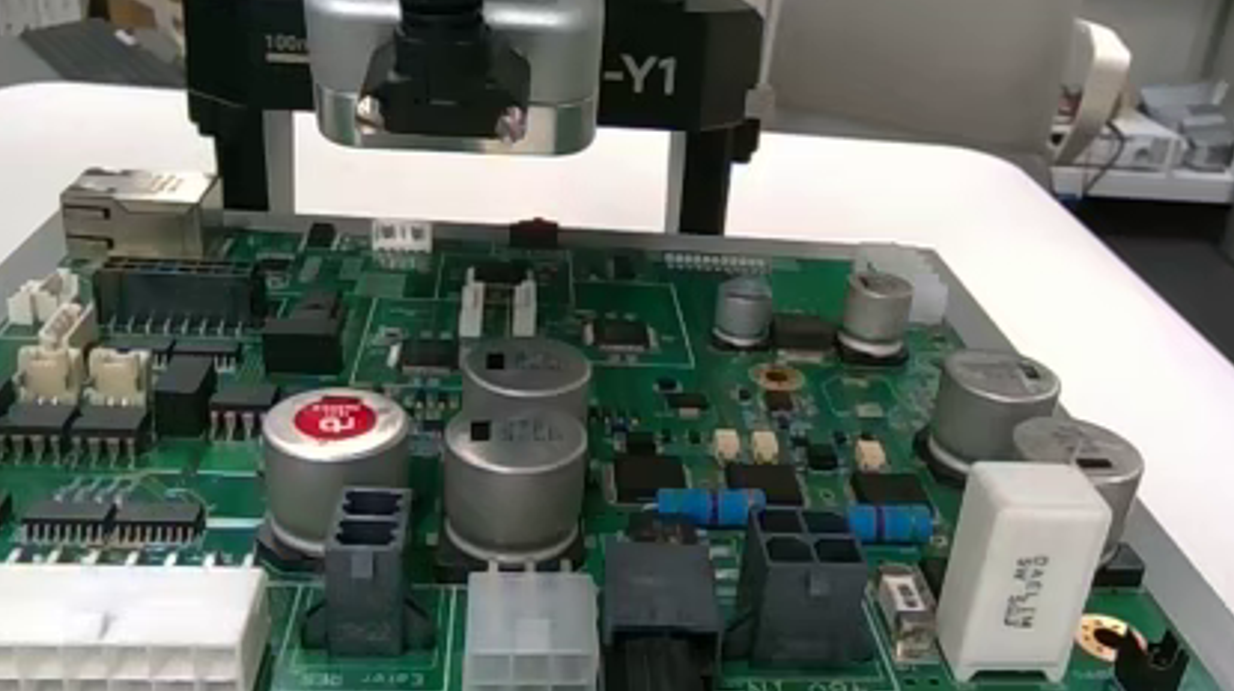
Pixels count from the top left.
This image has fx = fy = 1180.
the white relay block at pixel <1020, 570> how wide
0.6 inches
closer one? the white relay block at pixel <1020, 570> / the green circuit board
the white relay block
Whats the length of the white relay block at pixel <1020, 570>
0.9 inches
